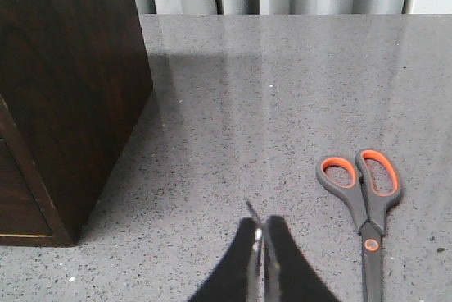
Would a move to the left bring the gripper in line with the scissors? Return a boolean. false
Estimate the straight-line distance from the gripper tips to the drawer seen at [22, 218]. Report lengths in cm. 27.0
how far forward along the approach axis is the scissors relative to the finger tips
Report lengths in cm. 20.9
